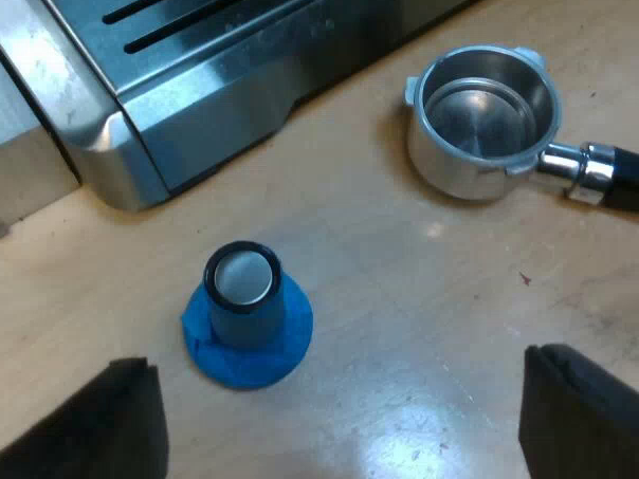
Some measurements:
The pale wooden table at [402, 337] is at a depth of 265 mm.
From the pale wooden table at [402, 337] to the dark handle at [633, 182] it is 117 mm.
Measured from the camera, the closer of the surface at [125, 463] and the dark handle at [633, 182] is the surface at [125, 463].
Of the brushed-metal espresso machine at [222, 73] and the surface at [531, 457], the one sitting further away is the brushed-metal espresso machine at [222, 73].
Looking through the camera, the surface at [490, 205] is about 291 mm away.
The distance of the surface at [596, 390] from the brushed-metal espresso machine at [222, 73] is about 187 mm.
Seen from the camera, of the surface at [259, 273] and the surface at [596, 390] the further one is the surface at [259, 273].
